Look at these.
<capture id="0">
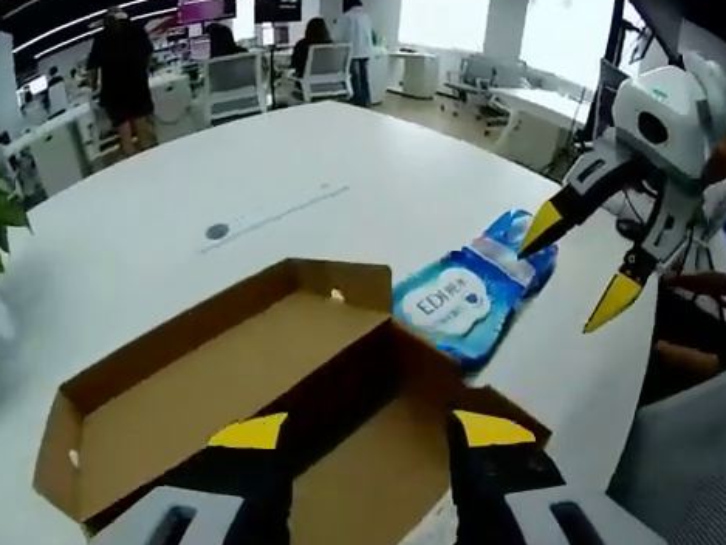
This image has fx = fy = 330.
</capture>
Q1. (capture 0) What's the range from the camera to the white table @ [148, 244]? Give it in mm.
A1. about 446 millimetres

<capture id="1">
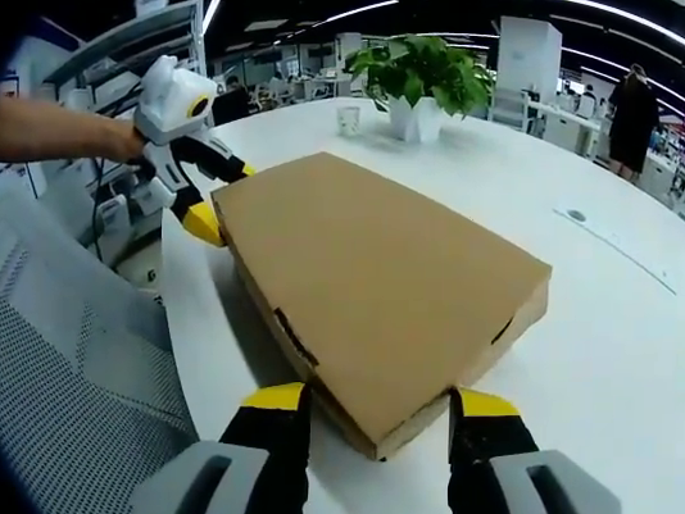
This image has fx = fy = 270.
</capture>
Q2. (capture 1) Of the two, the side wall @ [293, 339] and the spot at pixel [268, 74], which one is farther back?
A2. the spot at pixel [268, 74]

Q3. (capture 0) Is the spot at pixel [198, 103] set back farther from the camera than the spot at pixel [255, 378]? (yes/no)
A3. yes

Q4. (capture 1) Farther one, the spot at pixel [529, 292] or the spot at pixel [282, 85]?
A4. the spot at pixel [282, 85]

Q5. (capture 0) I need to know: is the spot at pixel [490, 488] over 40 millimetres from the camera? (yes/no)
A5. yes

